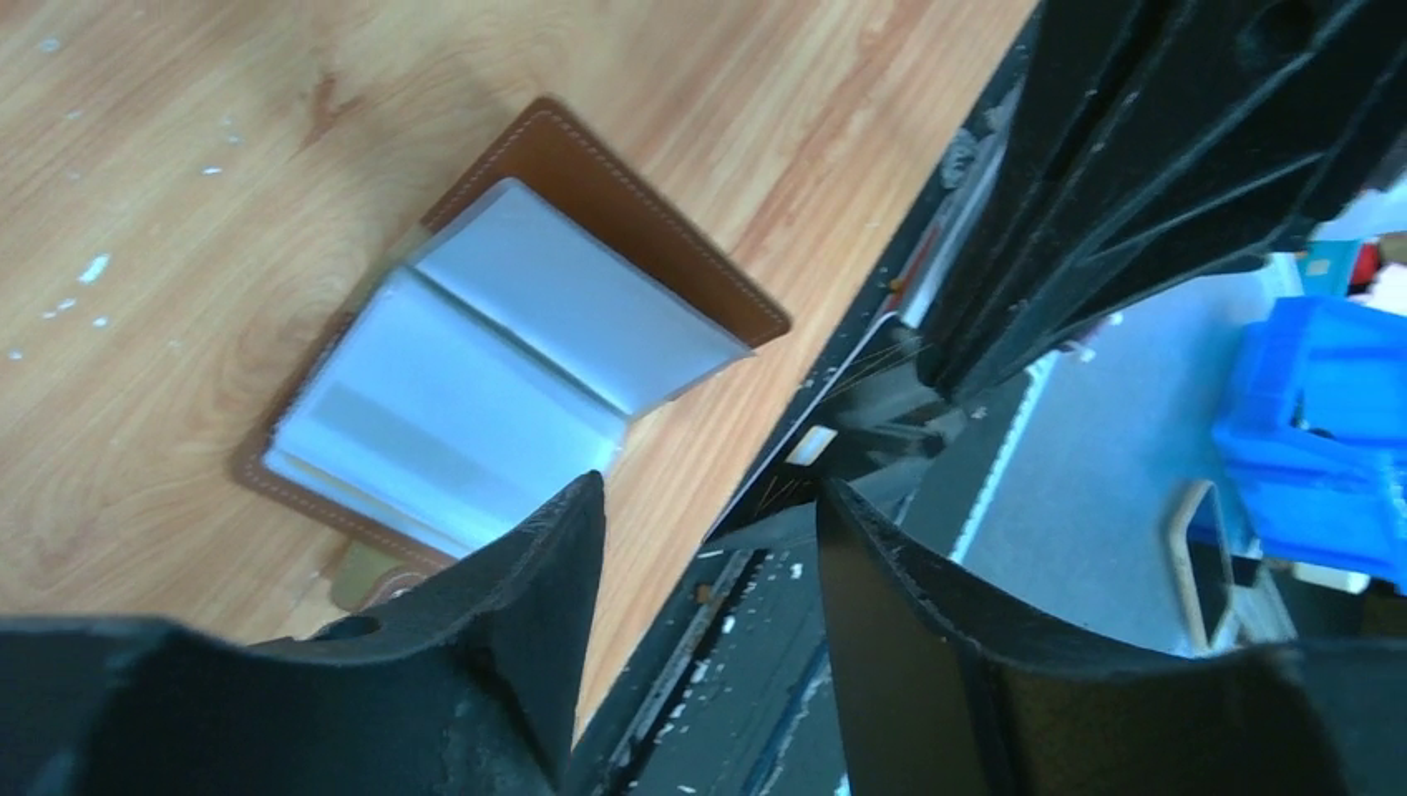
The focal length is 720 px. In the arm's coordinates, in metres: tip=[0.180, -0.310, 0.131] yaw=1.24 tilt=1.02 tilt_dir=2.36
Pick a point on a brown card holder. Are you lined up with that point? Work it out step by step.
Brown card holder: at (550, 153)
Spot straight below the gripper: (520, 450)
Error right in the picture ≈ -0.012 m (measured in the arm's xy plane; from this camera angle, the point appears right of the landing spot)
Error up in the picture ≈ 0.081 m
Picture right, in the arm's axes = (cos(yaw), sin(yaw)) = (cos(1.24), sin(1.24)) = (0.325, 0.946)
Picture up, in the arm's axes = (-sin(yaw), cos(yaw)) = (-0.946, 0.325)
Move = error right × picture right + error up × picture up = -0.012 × (0.325, 0.946) + 0.081 × (-0.946, 0.325) = (-0.081, 0.015) m
Goal = tip + move = (0.180, -0.310) + (-0.081, 0.015) = (0.099, -0.295) m
Distance to move = √((-0.081)² + 0.015²) = 0.082 m
Lined up (within 0.02 m)? 0.082 ≥ 0.02, so no
